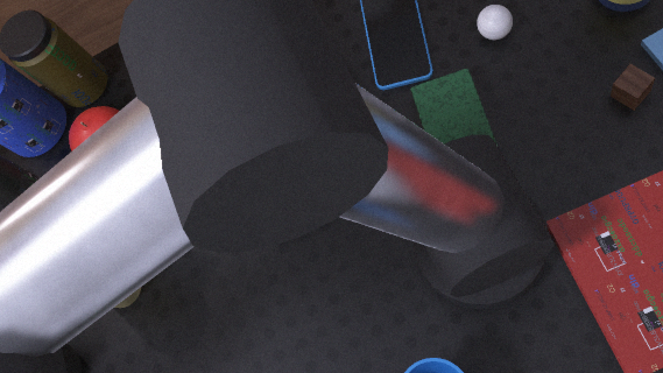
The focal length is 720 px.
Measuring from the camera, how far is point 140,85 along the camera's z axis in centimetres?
34.3

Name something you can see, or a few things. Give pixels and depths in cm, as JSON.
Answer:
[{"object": "sponge", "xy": [451, 107], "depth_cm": 78.2}, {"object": "cube", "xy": [632, 86], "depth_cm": 74.0}, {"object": "ball", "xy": [494, 22], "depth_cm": 79.7}]

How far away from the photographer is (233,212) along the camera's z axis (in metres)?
0.327

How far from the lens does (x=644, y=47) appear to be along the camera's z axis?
777 mm

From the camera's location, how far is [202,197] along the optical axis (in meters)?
0.303

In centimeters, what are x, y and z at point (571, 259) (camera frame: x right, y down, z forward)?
(23.7, 7.2, 71.3)

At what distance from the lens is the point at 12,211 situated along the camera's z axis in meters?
0.369

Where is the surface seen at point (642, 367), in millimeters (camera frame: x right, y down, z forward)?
(286, 166, 665)

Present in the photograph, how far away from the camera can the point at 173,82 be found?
32.0 cm

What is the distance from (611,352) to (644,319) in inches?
1.77

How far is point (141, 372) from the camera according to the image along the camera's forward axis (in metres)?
0.806

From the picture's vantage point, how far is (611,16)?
80.3 centimetres
